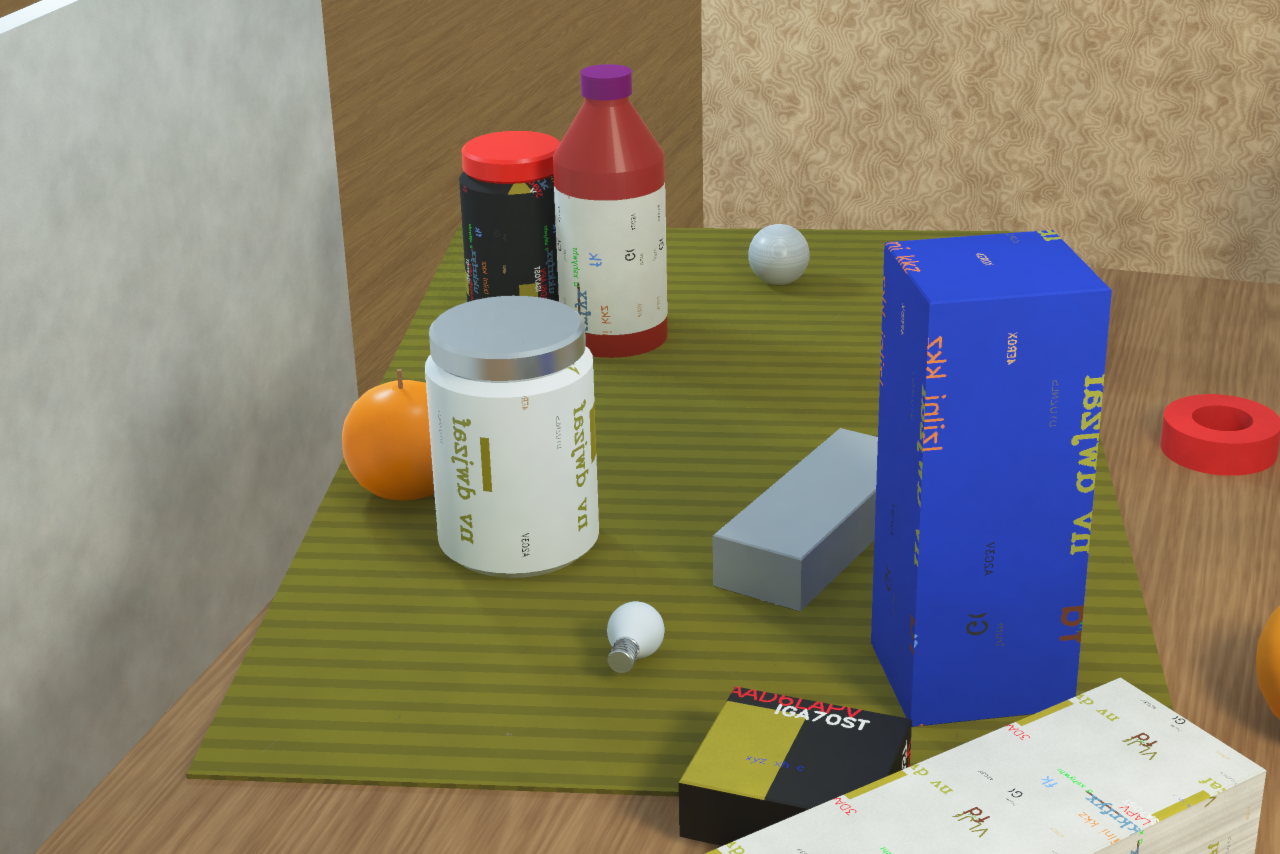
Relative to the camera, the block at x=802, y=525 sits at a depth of 94cm.
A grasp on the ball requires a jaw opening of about 4cm.
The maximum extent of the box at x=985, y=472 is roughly 21cm.
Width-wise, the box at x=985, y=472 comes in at 9cm.
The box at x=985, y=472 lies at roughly 79cm from the camera.
